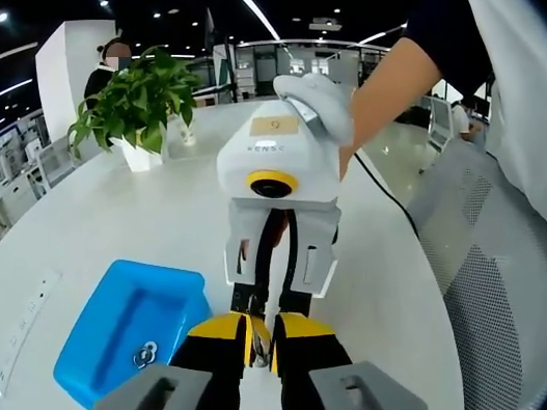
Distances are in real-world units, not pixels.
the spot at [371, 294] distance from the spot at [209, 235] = 0.234m
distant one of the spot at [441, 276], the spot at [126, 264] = the spot at [441, 276]
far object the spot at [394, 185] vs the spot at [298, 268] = the spot at [394, 185]
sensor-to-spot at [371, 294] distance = 0.216m
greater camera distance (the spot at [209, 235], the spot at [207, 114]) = the spot at [207, 114]
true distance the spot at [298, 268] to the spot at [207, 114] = 1.306m
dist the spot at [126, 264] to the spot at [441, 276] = 0.407m
